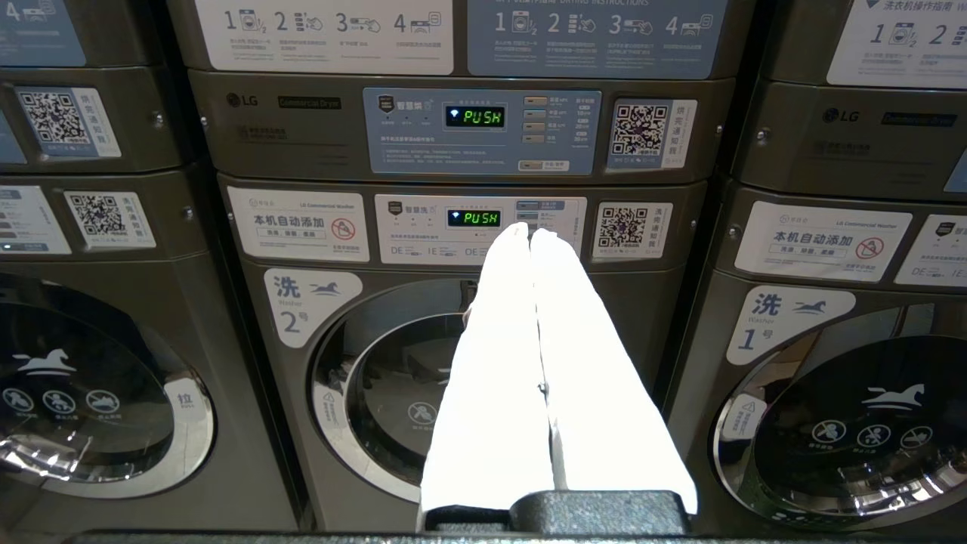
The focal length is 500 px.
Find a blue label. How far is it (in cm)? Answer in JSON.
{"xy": [555, 38], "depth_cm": 55.0}
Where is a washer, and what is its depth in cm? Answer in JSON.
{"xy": [817, 409], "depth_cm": 82.8}
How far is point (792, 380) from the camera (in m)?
0.794
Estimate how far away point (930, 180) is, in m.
0.603
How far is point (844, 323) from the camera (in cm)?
72.4
